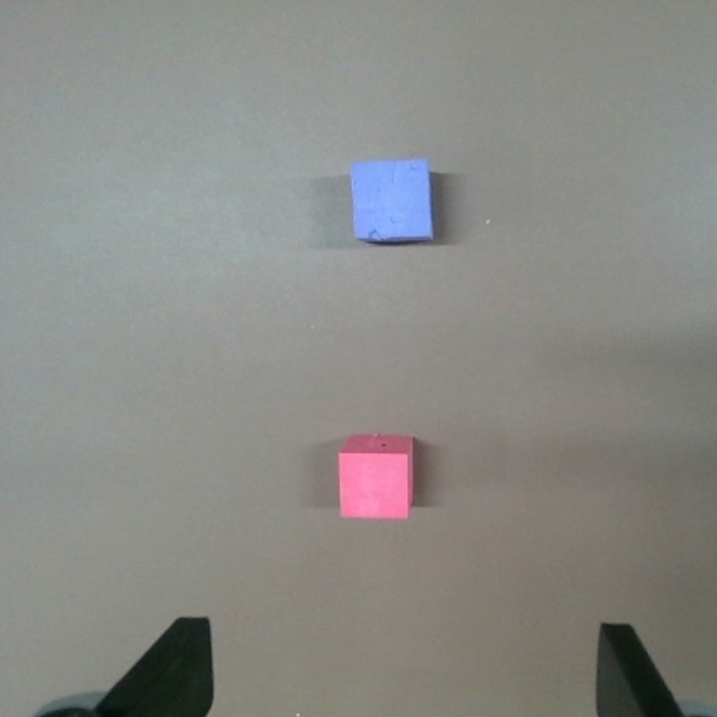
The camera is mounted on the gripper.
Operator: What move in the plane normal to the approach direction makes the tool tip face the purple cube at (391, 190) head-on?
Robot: left by 3.4 cm, up by 20.6 cm
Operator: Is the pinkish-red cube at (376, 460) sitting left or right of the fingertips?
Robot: left
